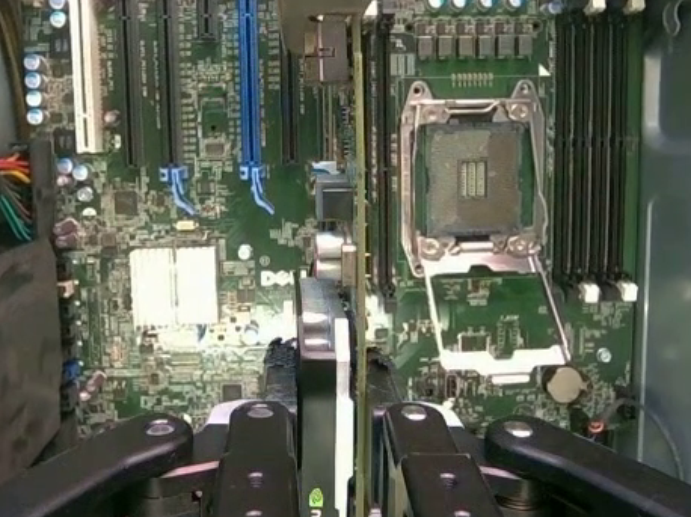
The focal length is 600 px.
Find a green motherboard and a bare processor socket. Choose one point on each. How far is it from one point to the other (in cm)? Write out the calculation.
Green motherboard: at (195, 118), depth ≈ 30.8 cm
Bare processor socket: at (471, 178), depth ≈ 31.3 cm
Difference in the image plane ≈ 14.8 cm
Depth difference = 31.3 - 30.8 = 0.5 cm
Distance = sqrt(difference in the image plane^2 + depth difference^2) = sqrt(14.8^2 + 0.5^2) = 14.8 cm
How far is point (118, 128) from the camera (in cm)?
30.6
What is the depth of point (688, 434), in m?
0.29
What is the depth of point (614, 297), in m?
0.30
